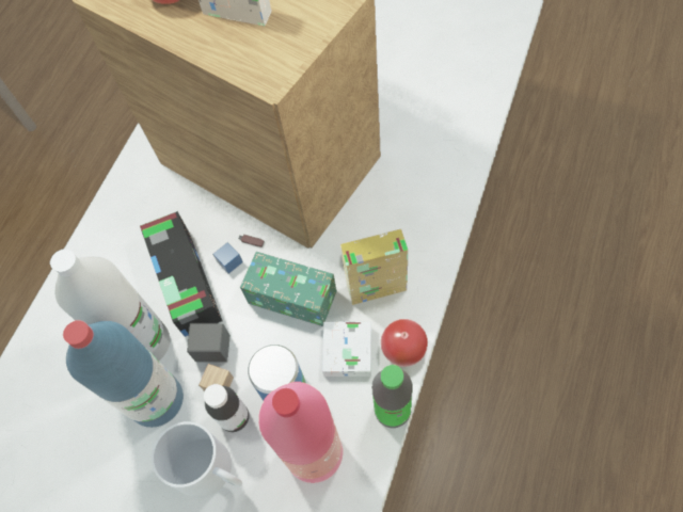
viewer distance to the box located at (376, 266) (m)	1.076
farther from camera (the block located at (208, 342) vs the bottle located at (122, 372))	block
lens-to-mug located at (191, 460) distance (m)	1.092
depth to point (438, 347) (m)	1.769
depth of point (62, 37) (m)	2.305
point (326, 276) z-depth (m)	1.137
point (183, 248) z distance from camera (m)	1.179
point (363, 232) depth from viewpoint (m)	1.247
